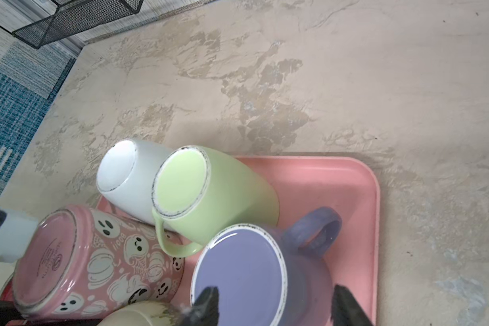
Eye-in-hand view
The separation between the fingertips and the green mug at pixel (209,193) measures 11.4 centimetres.
Relative to the end effector, the pink tray at pixel (312,181) falls on the right.
In camera coordinates, the pink tray at pixel (312,181) has a depth of 27.7 centimetres.
